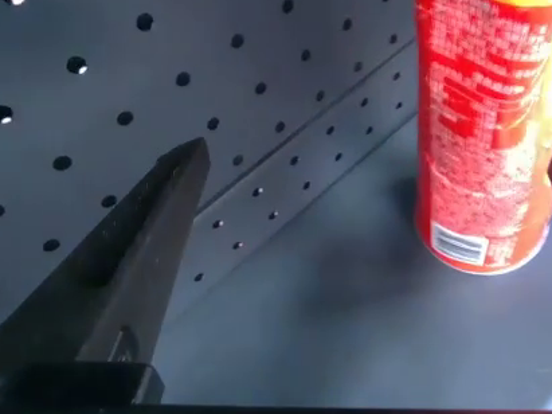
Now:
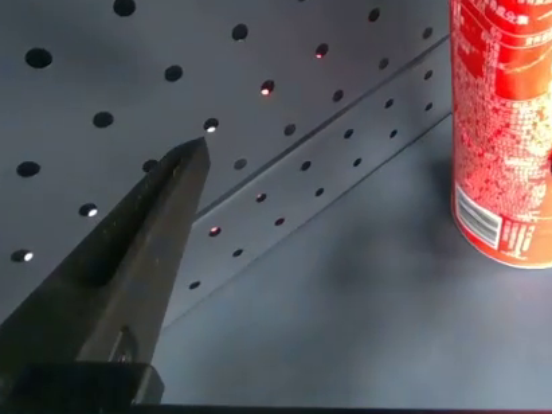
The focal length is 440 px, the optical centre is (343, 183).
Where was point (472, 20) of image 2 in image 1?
moved
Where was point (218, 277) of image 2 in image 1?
[184, 303]
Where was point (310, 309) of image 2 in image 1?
[275, 326]
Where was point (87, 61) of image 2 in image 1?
[46, 110]
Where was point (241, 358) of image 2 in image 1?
[211, 379]
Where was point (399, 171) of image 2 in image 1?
[352, 189]
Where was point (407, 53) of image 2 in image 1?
[348, 81]
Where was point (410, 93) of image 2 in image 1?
[355, 117]
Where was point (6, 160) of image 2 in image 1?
out of view
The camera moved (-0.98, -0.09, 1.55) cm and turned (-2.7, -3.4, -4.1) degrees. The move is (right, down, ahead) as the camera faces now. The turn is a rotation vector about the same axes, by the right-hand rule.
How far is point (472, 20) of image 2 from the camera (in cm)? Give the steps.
Same point in image 1: it moved, so can't triangulate
Estimated depth: about 11.5 cm
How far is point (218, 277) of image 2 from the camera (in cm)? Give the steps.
Same point in image 1: (184, 303)
Lens distortion: small
Without the rotation = (184, 303) rotated by (2.7, 3.4, 4.1) degrees = (207, 269)
Disparity in x = 207 - 218 = -11 px
Pixels from centre = 207 - 343 = -136 px
Depth = (focal length * move right - pixels from centre * move ahead) / disparity = (440 * (-0.98) - (-136) * 1.55) / (-11) = (-431.2 - (-210.8)) / (-11) = -220.4 / (-11) = 20.0 cm
